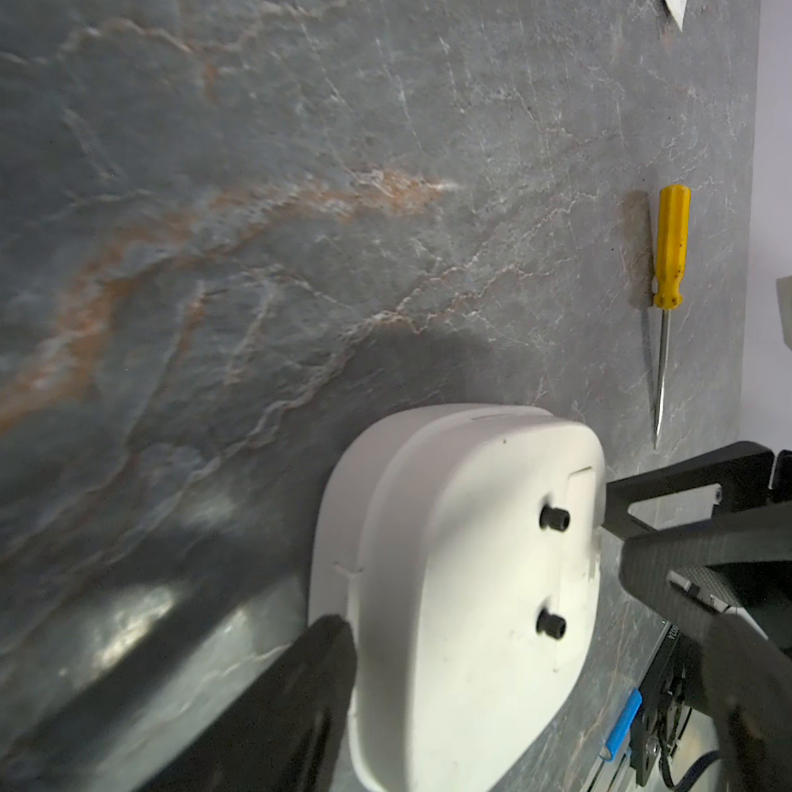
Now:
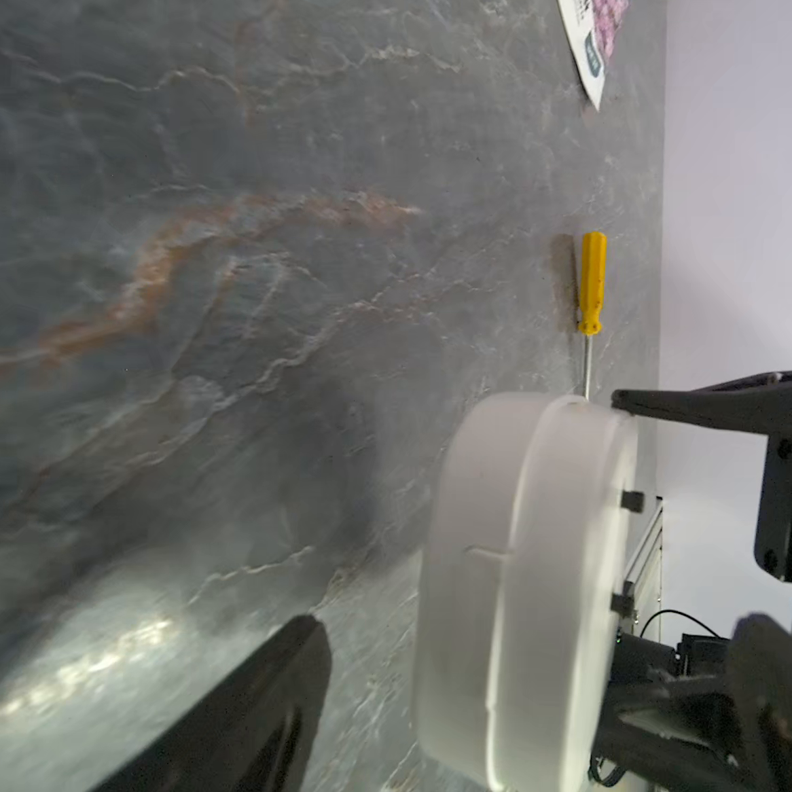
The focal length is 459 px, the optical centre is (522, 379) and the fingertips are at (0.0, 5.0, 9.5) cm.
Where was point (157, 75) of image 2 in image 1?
[58, 36]
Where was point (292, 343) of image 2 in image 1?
[292, 379]
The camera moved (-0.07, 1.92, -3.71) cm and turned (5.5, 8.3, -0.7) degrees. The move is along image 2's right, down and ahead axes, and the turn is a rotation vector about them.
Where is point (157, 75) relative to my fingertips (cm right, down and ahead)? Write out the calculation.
In image 1: (58, 36)
Lens distortion: small
Without the rotation = (58, 36) rotated by (-5.5, -8.3, 0.7) degrees = (-52, 43)
Shift in x = -52 − 157 = -209 px
Pixels from centre = -52 − 522 = -574 px
Depth = (focal length × move right − pixels from centre × move ahead) / shift = (459 × (-0.07) − (-574) × (-3.71)) / (-209) = (-32.13 − 2129.54) / (-209) = -2161.67 / (-209) = 10.3 cm
Right of the camera ≈ -8.2 cm
Down from the camera ≈ -6.4 cm
Offset = (right, down, depth) − fingertips = (-8.2, -6.4, 10.3) − (0.0, 5.0, 9.5) = (-8.2, -11.4, 0.8) cm
Between the fingers? no
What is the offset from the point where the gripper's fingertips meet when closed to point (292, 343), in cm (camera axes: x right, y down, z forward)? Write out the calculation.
In image 1: (292, 379)
Lens distortion: small
Without the rotation = (292, 379) rotated by (-5.5, -8.3, 0.7) degrees = (200, 422)
Shift in x = 200 − 292 = -92 px
Pixels from centre = 200 − 522 = -322 px
Depth = (focal length × move right − pixels from centre × move ahead) / shift = (459 × (-0.07) − (-322) × (-3.71)) / (-92) = (-32.13 − 1194.62) / (-92) = -1226.75 / (-92) = 13.3 cm
Right of the camera = (x − centre x) × depth / focal length = (292 − 522) × 13.3 / 459 = -6.7 cm
Down from the camera = (y − centre y) × depth / focal length = (343 − 379) × 13.3 / 459 = -1.0 cm
Offset = (right, down, depth) − fingertips = (-6.7, -1.0, 13.3) − (0.0, 5.0, 9.5) = (-6.7, -6.0, 3.8) cm
Between the fingers? no
